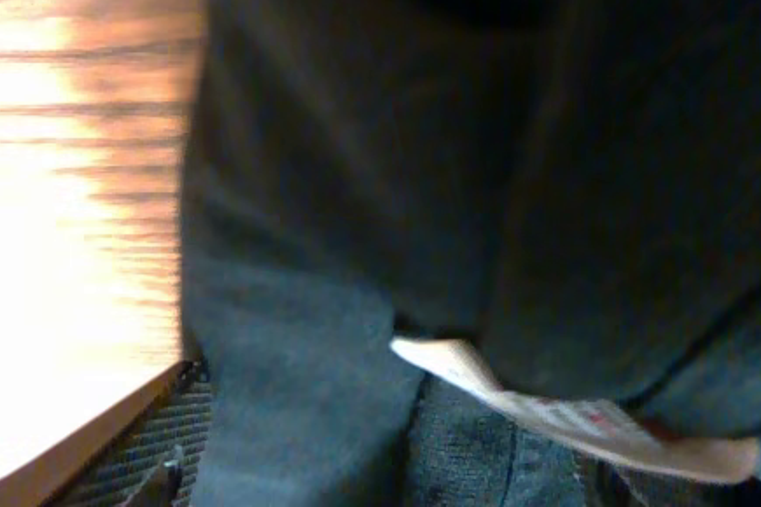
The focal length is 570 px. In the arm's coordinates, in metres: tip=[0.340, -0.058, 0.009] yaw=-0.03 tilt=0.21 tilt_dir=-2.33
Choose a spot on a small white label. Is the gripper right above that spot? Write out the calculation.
Small white label: pixel (588, 425)
Going straight down, the gripper lands at: (395, 352)
Gap right in the image ≈ 0.033 m
Gap up in the image ≈ 0.000 m
Image right, in the arm's axes = (cos(yaw), sin(yaw)) = (cos(-0.03), sin(-0.03)) = (1.000, -0.030)
Image up, in the arm's axes = (-sin(yaw), cos(yaw)) = (0.030, 1.000)
Move = gap right * image right + gap up * image up = 0.033 * (1.000, -0.030) + 0.000 * (0.030, 1.000) = (0.033, -0.001) m
Goal = tip + move = (0.340, -0.058) + (0.033, -0.001) = (0.373, -0.059) m
Length of the move = sqrt(0.033^2 + (-0.001)^2) = 0.033 m
Lined up (within 0.02 m)? 0.033 >= 0.02, so no
